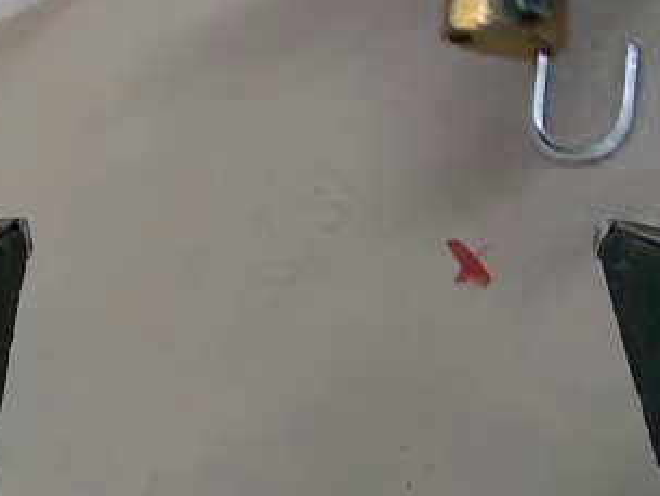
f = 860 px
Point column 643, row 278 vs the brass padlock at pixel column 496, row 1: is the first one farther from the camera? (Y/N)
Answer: N.
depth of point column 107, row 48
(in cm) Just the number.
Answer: 29.3
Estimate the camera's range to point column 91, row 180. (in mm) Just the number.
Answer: 246
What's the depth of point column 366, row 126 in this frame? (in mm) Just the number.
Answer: 234
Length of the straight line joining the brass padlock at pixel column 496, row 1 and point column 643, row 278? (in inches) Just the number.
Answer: 3.0
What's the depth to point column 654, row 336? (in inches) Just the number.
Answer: 3.8
